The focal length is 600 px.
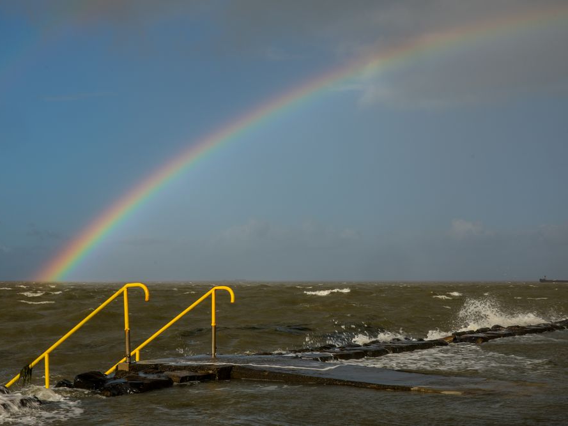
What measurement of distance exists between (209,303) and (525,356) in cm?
2261

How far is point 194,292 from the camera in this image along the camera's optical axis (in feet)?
158

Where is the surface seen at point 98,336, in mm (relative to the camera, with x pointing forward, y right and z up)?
(18901, -5810, -3859)

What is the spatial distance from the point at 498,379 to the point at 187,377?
4.09m

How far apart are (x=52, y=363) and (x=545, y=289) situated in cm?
6854

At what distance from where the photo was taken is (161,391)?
732 centimetres

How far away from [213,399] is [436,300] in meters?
30.8

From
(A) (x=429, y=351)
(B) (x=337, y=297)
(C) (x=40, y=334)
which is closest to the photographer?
(A) (x=429, y=351)

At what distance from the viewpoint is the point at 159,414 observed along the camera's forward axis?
6007 millimetres

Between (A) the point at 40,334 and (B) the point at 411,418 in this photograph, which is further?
(A) the point at 40,334

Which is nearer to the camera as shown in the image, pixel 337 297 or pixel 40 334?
pixel 40 334

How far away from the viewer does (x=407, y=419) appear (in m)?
5.53

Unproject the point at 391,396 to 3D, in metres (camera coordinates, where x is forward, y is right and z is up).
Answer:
(6.73, 1.21, -2.06)

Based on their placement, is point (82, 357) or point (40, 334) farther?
point (40, 334)

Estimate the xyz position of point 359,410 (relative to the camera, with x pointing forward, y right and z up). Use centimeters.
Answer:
(599, 75, -197)

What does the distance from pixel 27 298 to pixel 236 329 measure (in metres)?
22.7

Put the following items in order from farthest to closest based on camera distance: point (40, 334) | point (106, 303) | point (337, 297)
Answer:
point (337, 297)
point (40, 334)
point (106, 303)

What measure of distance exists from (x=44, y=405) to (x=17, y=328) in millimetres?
16086

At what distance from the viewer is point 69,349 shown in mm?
16055

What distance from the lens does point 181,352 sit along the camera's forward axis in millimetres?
15305

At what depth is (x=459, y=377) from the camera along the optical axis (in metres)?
7.93

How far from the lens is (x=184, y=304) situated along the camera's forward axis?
29.7m

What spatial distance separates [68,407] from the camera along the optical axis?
6.55 m
